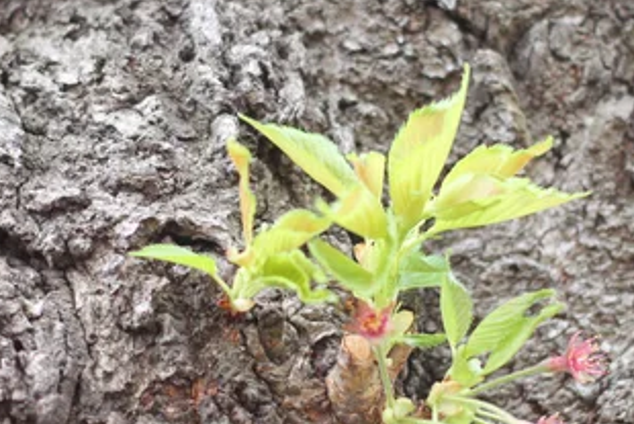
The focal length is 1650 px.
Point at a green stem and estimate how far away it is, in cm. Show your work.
Position in the image: (508, 377)
Endpoints: (465, 392), (545, 367)
Span in the image = √((545 - 465)² + (392 - 367)²) = 84 px
Physical span ≈ 2.3 cm
Depth = focal length · physical span / span in the image = 1650 · 2.3 / 84 = 45.2 cm
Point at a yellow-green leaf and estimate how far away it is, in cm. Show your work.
Position in the image: (422, 154)
Endpoints: (397, 222), (465, 68)
Span in the image = √((465 - 397)² + (222 - 68)²) = 168 px
Physical span ≈ 4.4 cm
Depth = focal length · physical span / span in the image = 1650 · 4.4 / 168 = 43.2 cm
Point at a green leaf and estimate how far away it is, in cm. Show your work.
Position in the image: (502, 205)
Endpoints: (430, 228), (590, 193)
Span in the image = √((590 - 430)² + (228 - 193)²) = 164 px
Physical span ≈ 4.3 cm
Depth = focal length · physical span / span in the image = 1650 · 4.3 / 164 = 43.3 cm
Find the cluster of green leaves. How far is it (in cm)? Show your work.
Position in the image: (383, 224)
Endpoints: (133, 252), (579, 195)
Span in the image = √((579 - 133)² + (252 - 195)²) = 450 px
Physical span ≈ 11.8 cm
Depth = focal length · physical span / span in the image = 1650 · 11.8 / 450 = 43.3 cm
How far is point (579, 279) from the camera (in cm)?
52.5
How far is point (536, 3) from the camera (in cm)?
55.4
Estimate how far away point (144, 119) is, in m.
0.485
